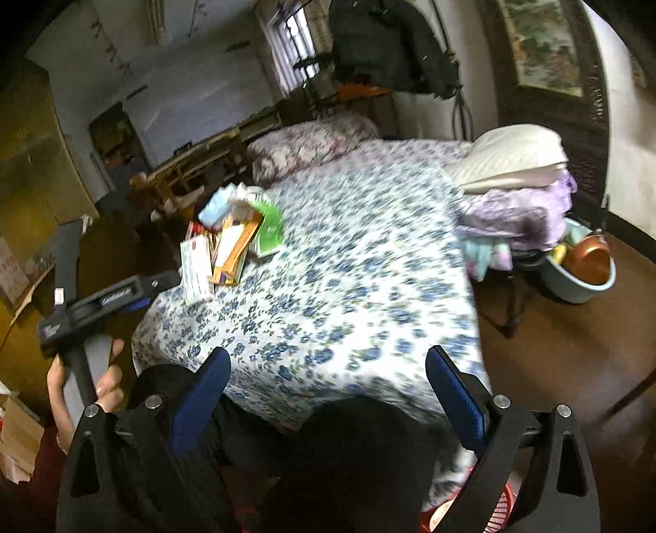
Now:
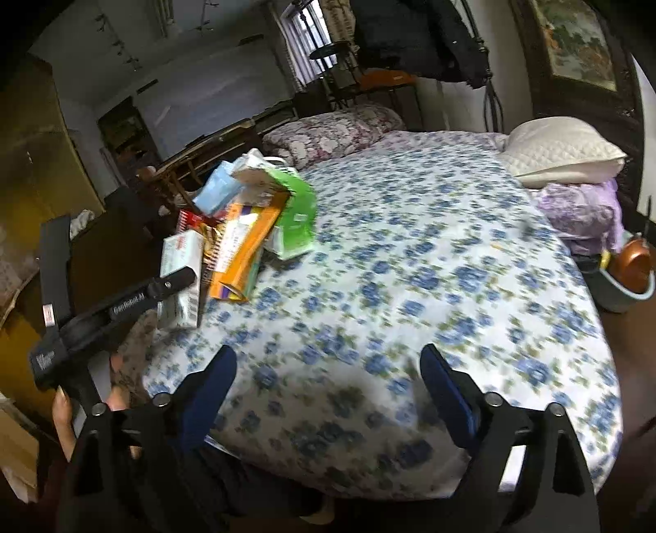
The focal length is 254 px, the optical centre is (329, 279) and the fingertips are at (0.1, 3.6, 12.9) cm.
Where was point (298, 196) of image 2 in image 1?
[270, 215]
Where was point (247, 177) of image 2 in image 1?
[237, 202]
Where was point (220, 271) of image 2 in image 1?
[219, 265]
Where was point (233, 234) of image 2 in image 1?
[227, 239]
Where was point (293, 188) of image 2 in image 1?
[266, 211]
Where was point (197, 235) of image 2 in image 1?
[203, 240]
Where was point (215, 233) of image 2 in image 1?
[215, 239]
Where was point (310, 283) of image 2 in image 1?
[277, 271]
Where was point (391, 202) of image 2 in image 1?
[337, 215]
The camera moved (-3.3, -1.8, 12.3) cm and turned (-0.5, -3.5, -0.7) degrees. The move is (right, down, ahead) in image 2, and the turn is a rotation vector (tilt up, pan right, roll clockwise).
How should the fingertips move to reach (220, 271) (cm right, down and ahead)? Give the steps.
In image 1: (219, 265)
Lens distortion: too large to triangulate
Estimated depth ≈ 23.5 cm
Right of the camera ≈ -10.7 cm
Down from the camera ≈ -0.8 cm
Offset = (right, down, depth) - fingertips = (-10.7, -0.8, 23.5) - (0.1, 3.6, 12.9) = (-10.8, -4.4, 10.6) cm
Would the fingertips close on that exact spot? no
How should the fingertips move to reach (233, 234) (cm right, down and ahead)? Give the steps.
In image 1: (227, 239)
Lens distortion: too large to triangulate
Estimated depth ≈ 24.2 cm
Right of the camera ≈ -9.7 cm
Down from the camera ≈ -4.6 cm
Offset = (right, down, depth) - fingertips = (-9.7, -4.6, 24.2) - (0.1, 3.6, 12.9) = (-9.8, -8.2, 11.3) cm
Would the fingertips close on that exact spot? no
